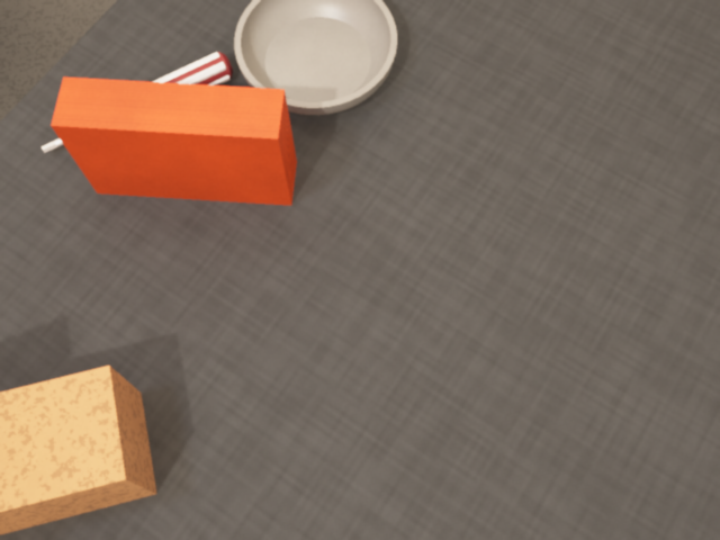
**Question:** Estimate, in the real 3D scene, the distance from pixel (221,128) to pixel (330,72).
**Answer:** 146 mm

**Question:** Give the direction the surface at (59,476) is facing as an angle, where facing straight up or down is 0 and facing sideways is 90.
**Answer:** 0 degrees

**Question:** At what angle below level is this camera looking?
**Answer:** 68 degrees

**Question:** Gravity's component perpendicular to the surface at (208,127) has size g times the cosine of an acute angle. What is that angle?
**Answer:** 0 degrees

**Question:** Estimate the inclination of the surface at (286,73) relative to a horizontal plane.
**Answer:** 0 degrees

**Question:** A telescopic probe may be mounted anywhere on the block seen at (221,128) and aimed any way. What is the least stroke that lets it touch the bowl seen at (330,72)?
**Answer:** 27 mm

